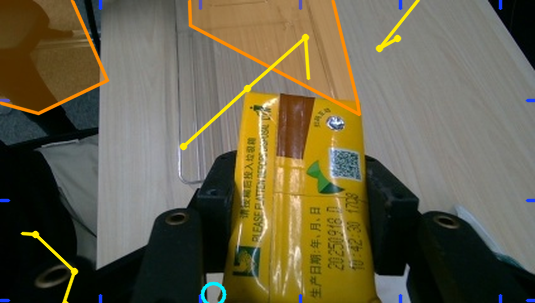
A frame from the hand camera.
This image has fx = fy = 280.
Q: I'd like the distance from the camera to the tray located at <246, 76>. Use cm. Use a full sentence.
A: Along the camera's viewing axis, the tray located at <246, 76> is 37.4 cm out.
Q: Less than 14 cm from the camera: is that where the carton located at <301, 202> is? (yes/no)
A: yes
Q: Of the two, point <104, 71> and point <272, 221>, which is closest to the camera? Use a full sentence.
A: In the depth comparison of point <104, 71> and point <272, 221>, the closer one is point <272, 221>.
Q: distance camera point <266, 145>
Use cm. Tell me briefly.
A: The depth of point <266, 145> is 8.5 cm.
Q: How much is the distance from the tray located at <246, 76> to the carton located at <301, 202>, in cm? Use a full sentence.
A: The distance from the tray located at <246, 76> to the carton located at <301, 202> is 32.1 cm.
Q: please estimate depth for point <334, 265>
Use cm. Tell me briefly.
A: The z-distance from the camera to point <334, 265> is 7.1 cm.
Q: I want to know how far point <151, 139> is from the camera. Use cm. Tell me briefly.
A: Point <151, 139> is at a depth of 33.4 cm.
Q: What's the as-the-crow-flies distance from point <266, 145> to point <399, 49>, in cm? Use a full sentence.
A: The vector from point <266, 145> to point <399, 49> has a length of 40.0 cm.
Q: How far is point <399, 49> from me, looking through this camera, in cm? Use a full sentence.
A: The distance between the camera and point <399, 49> comes out to 40.2 cm.
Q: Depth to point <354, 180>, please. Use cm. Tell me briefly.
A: The camera sees point <354, 180> at a depth of 8.0 cm.
